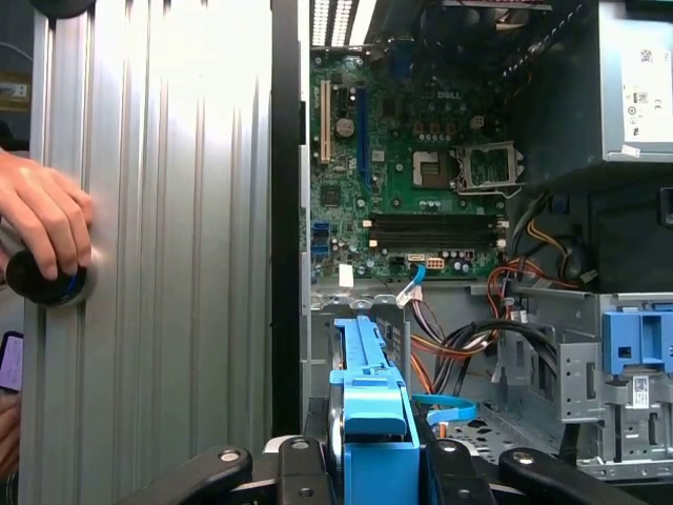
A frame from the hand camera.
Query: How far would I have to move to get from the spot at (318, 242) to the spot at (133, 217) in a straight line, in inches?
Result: Around 7.9 in.
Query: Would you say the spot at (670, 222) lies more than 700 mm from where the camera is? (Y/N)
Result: N
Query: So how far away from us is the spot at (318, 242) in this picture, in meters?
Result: I'd say 0.442 m.
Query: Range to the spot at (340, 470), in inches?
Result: Looks like 4.5 in.
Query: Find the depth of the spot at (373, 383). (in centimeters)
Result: Approximately 13.4 cm.
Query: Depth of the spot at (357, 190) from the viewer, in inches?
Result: Looks like 17.7 in.
